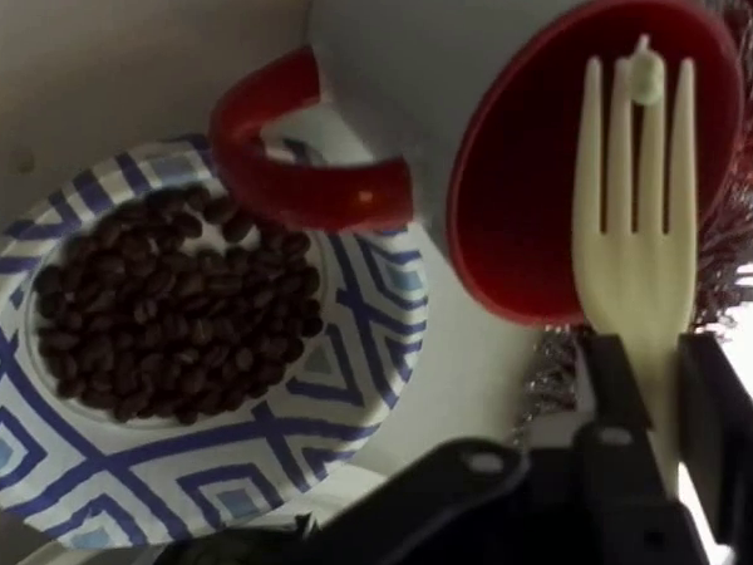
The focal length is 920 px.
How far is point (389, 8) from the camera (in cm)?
23.7
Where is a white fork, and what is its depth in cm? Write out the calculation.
Location: (638, 288)
Opposite edges: (574, 264), (697, 264)
Apparent span = 697 - 574 = 123 px
True span ≈ 2.3 cm
Depth = focal length × true span / apparent span = 920 × 2.3 / 123 = 17.2 cm
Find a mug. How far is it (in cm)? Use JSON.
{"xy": [433, 18], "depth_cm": 21.9}
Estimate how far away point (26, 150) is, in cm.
26.1
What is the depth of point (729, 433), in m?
0.14
